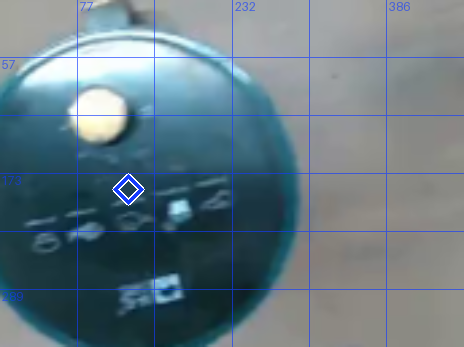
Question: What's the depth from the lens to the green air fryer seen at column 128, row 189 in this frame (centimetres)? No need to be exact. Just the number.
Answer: 36

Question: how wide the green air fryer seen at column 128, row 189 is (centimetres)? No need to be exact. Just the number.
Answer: 21

